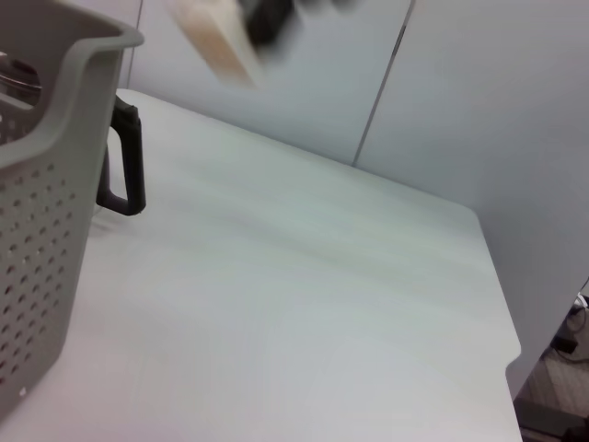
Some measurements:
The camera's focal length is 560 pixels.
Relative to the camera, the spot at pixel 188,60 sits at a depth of 86 cm.
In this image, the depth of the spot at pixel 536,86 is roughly 78 cm.
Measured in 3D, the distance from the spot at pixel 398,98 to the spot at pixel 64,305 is 64 cm.
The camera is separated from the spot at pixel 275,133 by 88 cm.
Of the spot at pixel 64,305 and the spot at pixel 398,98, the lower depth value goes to the spot at pixel 64,305.
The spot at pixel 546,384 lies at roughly 187 cm from the camera.
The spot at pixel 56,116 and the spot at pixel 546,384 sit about 198 cm from each other.
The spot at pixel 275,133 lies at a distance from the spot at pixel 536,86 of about 38 cm.
